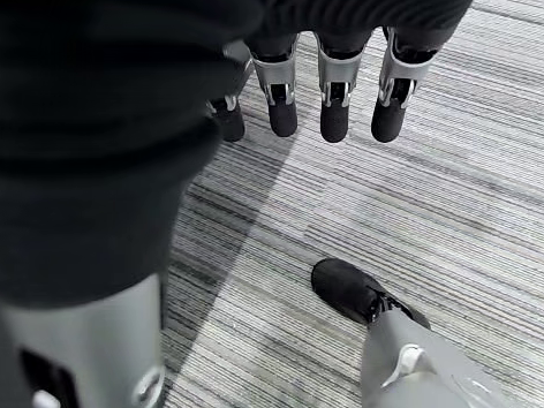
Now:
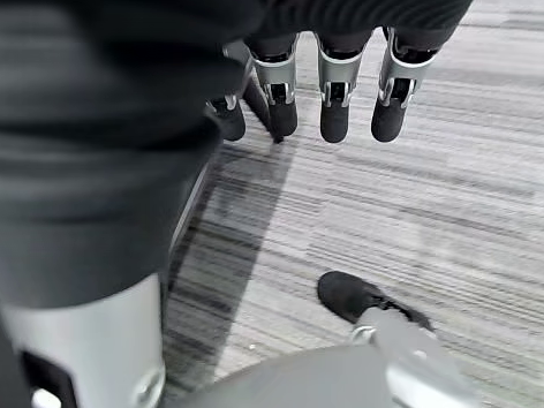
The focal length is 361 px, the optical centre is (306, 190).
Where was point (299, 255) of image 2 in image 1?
[295, 235]
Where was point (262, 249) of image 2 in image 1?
[256, 223]
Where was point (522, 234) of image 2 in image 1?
[536, 246]
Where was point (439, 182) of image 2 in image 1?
[456, 179]
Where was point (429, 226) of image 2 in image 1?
[439, 224]
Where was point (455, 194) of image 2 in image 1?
[472, 194]
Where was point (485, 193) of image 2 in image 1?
[503, 197]
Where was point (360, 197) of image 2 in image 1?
[369, 183]
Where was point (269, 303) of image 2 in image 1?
[258, 282]
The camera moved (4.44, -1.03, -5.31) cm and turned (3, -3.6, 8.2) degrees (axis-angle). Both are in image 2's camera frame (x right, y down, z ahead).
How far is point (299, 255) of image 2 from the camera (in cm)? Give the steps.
In image 1: (295, 235)
Lens distortion: small
Corrected for the turn = (295, 235) rotated by (-3, 3.6, -8.2) degrees = (326, 254)
Disparity in x = 326 - 299 = 27 px
Pixels from centre = 326 - 306 = 20 px
Depth = (focal length · move right - pixels from centre · move ahead) / disparity = (361 · 4.44 - 20 · (-5.31)) / 27 = (1602.84 - (-106.2)) / 27 = 1709.04 / 27 = 63.3 cm
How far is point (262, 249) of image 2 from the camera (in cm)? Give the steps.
In image 1: (256, 223)
Lens distortion: small
Corrected for the turn = (256, 223) rotated by (-3, 3.6, -8.2) degrees = (285, 247)
Disparity in x = 285 - 262 = 23 px
Pixels from centre = 285 - 306 = -21 px
Depth = (focal length · move right - pixels from centre · move ahead) / disparity = (361 · 4.44 - (-21) · (-5.31)) / 23 = (1602.84 - 111.51) / 23 = 1491.33 / 23 = 64.8 cm
